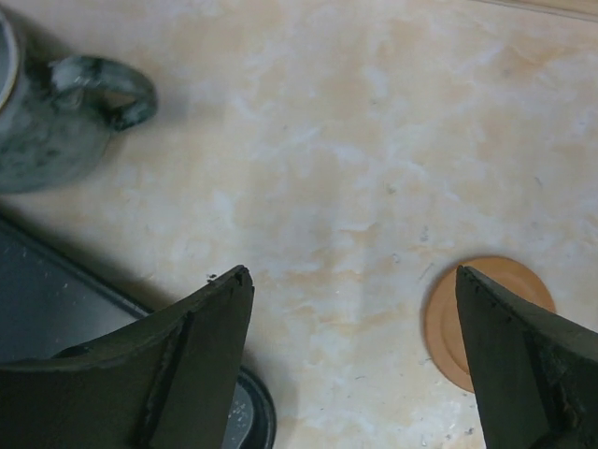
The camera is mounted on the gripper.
### Q: how far are the fingertips from the wooden coaster at (507, 271) (centimetres)? Reply in plain English.
Straight-line range from the fingertips to the wooden coaster at (507, 271): 15.9 cm.

### To get my fingers lined up with the mug at (36, 116), which way and how far do I move sideways (centimetres)? Answer in a sentence.
Compared with the fingertips, the mug at (36, 116) sits off to the side by 15.1 cm to the left.

### would 10 cm of forward travel leave the gripper short of the mug at (36, 116)
True or false?
False.

